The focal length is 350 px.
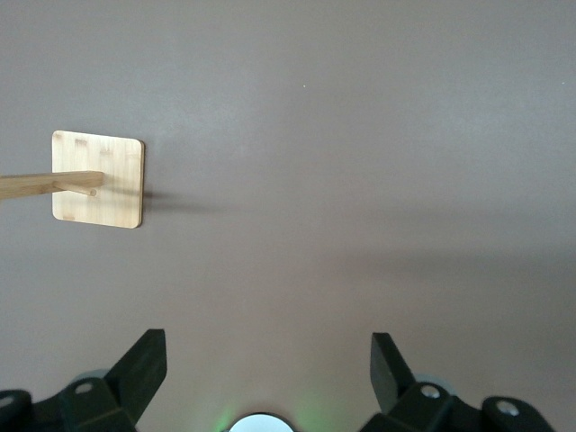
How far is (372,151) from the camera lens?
613 mm

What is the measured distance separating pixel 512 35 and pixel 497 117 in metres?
0.132

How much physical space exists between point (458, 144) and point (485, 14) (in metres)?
0.212

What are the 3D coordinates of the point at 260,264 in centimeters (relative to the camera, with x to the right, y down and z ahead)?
(-5.7, 8.3, 65.4)

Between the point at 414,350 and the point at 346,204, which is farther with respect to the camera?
the point at 414,350

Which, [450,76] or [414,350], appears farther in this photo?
[414,350]

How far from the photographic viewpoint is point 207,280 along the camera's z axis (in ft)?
2.172

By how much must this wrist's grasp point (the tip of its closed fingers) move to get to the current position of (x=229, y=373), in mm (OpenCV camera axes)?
(-113, 245, 529)

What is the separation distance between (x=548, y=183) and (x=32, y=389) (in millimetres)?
1075

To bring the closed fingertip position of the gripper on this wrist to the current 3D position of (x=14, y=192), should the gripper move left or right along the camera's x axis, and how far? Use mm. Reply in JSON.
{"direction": "left", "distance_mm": 328}

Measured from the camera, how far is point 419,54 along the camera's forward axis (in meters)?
0.584

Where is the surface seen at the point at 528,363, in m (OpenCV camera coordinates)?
(0.462, 0.278, 0.671)

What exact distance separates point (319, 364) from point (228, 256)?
27.8 cm

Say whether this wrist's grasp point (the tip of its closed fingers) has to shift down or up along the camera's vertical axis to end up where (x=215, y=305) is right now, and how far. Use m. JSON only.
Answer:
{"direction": "down", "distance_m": 0.102}

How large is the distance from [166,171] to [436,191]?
1.596 feet

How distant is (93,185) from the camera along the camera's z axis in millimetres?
597

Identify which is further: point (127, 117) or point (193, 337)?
point (193, 337)

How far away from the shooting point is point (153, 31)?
1.936 feet

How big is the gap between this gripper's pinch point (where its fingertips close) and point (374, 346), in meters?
0.051

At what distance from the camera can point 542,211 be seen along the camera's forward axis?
2.039 ft

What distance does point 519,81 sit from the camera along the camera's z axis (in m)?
0.587

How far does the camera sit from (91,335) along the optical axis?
2.257 ft

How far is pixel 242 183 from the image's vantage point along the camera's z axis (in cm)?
62.9

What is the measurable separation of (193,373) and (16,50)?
2.203ft

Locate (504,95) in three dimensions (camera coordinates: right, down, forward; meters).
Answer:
(0.365, -0.212, 0.591)
